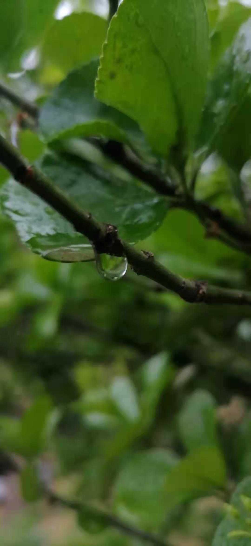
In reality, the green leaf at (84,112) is 17 millimetres wide.
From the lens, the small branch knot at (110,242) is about 106 millimetres away.
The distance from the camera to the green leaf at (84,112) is 167 millimetres.
